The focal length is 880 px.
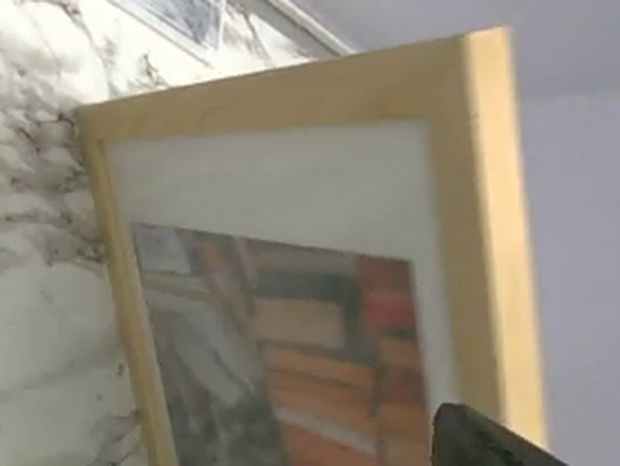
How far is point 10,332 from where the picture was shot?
0.474 metres

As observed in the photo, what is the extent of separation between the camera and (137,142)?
18.42 inches

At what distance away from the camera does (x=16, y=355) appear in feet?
1.566

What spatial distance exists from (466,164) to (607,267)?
0.680 metres

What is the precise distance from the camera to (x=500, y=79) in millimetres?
279

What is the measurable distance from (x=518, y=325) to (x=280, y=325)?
13.2cm

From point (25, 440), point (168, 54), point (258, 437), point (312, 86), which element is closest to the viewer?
point (312, 86)

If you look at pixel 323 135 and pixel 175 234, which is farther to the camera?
pixel 175 234

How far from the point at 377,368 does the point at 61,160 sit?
26.7 centimetres

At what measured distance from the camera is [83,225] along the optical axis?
53.0 cm

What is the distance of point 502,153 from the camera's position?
0.280m

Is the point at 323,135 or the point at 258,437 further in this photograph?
the point at 258,437

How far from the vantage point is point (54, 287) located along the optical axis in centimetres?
50.6

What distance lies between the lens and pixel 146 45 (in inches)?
23.29

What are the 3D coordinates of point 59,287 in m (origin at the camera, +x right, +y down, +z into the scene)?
(-0.149, 0.032, 0.508)

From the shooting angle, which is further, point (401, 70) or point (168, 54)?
point (168, 54)

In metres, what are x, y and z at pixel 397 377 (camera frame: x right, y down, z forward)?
(0.032, 0.054, 0.330)

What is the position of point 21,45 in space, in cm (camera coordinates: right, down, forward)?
(-16.5, -10.7, 49.5)

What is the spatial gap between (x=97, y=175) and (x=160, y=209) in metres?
0.080

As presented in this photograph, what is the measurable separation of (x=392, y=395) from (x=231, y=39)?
41.1cm

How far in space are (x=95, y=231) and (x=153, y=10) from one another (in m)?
0.162

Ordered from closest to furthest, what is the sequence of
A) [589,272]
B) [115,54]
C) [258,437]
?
[258,437]
[115,54]
[589,272]

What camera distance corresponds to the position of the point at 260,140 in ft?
1.213
